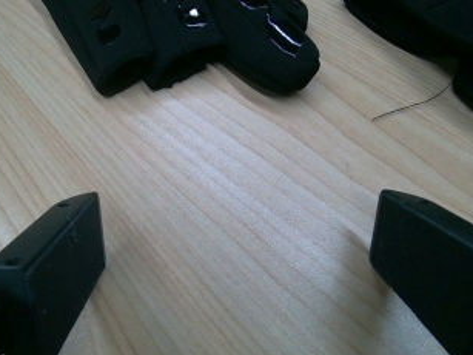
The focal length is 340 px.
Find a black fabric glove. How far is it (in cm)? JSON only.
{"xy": [271, 53], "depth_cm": 12.4}
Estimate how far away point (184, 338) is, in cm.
9.1
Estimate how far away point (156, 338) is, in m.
0.091
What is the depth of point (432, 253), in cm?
6.8
